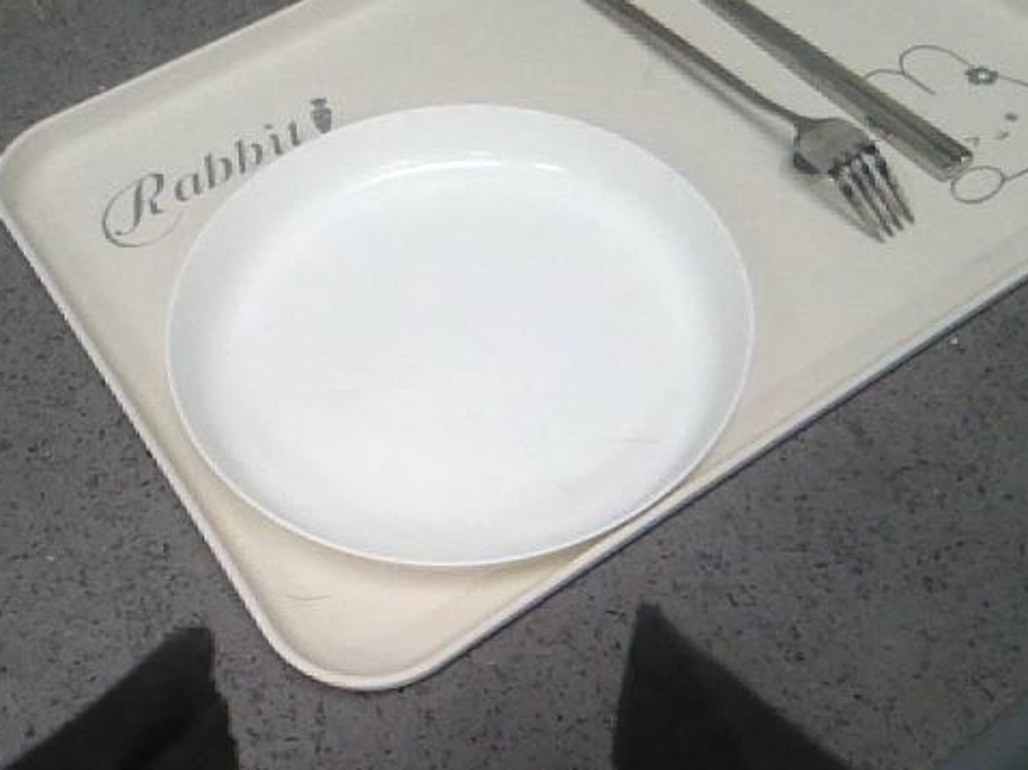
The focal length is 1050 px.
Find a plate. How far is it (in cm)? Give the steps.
Pixel: (463, 321)
Opposite edges: (168, 336), (751, 336)
Size in the image = 751 - 168 = 583 px
Physical size ≈ 18.3 cm
Depth = focal length * physical size / size in the image = 1050 * 18.3 / 583 = 33.0 cm
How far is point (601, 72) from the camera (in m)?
0.418
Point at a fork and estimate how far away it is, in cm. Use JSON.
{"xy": [835, 149], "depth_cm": 36.7}
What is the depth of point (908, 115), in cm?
38.9
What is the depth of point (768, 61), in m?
0.414
